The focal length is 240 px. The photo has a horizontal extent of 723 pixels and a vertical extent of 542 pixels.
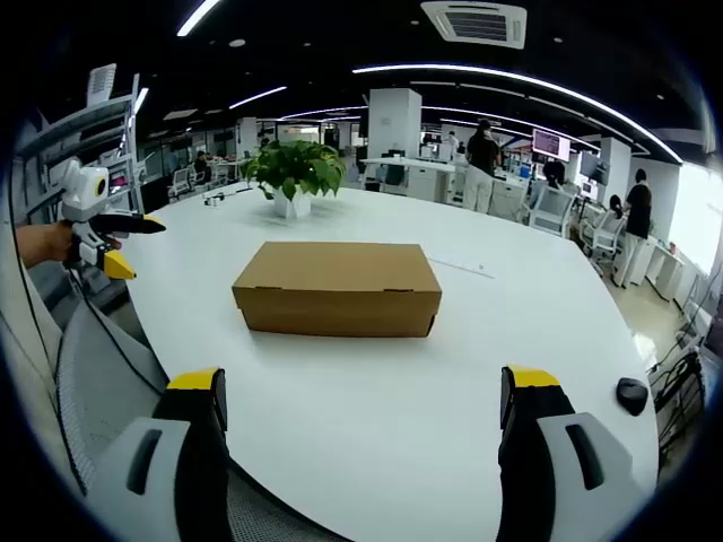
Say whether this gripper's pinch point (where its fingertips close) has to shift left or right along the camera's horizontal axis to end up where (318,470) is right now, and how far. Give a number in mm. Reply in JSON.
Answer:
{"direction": "left", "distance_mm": 58}

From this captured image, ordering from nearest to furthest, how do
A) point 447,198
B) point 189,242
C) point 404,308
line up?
point 404,308, point 189,242, point 447,198

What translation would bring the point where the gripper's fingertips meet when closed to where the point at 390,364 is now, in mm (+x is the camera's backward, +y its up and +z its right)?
(-183, -79, 27)

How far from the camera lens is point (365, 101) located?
16.131 feet

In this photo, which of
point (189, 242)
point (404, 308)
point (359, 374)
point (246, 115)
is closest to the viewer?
point (359, 374)

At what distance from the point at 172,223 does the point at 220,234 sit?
1.602 ft

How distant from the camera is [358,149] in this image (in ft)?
17.40

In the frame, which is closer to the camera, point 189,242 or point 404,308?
point 404,308

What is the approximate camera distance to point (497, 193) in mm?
2465

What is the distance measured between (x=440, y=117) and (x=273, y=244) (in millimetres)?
6821

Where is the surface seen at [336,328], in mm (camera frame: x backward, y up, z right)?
(-343, -90, -39)

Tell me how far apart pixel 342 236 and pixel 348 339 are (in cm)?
39.8

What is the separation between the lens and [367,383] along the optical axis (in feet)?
0.93

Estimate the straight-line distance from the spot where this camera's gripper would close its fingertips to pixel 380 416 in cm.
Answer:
16.5

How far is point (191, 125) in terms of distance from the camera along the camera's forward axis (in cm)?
430.4

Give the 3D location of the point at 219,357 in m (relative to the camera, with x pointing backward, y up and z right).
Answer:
(-0.296, -0.137, -0.217)

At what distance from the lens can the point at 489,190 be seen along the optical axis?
7.825 feet

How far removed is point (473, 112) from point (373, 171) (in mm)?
3334

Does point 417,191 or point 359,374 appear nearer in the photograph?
point 359,374

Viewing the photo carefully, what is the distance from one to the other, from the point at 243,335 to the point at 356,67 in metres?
4.91

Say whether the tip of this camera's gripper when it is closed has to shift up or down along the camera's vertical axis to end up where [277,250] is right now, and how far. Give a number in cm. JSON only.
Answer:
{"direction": "up", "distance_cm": 8.6}

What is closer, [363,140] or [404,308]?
[404,308]

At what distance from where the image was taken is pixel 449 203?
10.165 feet

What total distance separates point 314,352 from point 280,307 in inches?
3.20

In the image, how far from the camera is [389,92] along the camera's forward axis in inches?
175.20

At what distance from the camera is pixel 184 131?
422.7 centimetres

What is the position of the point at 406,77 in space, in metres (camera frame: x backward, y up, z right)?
(-3.916, 4.151, 0.946)
